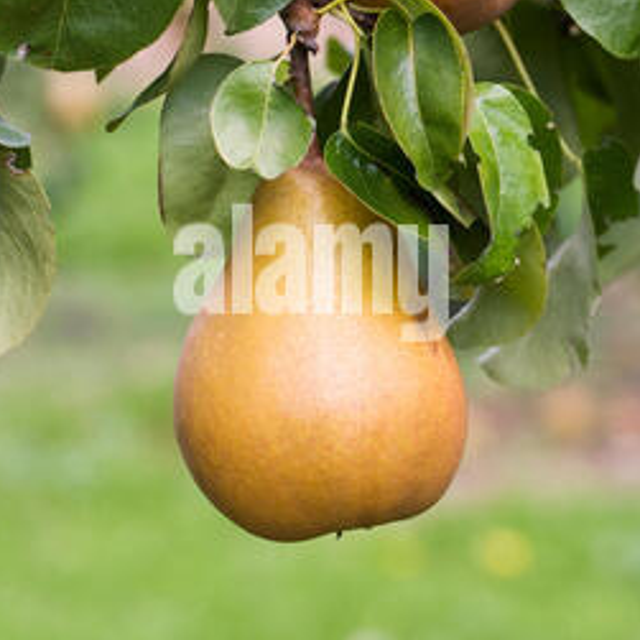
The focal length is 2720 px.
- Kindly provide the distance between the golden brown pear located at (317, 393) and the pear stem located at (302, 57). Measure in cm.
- About 9.0 centimeters.
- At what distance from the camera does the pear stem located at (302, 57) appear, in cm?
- Somewhere near 72.4 centimeters.
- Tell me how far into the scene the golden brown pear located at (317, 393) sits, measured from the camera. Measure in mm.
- Somewhere near 729 millimeters.
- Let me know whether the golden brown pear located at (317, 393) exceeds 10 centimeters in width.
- No.
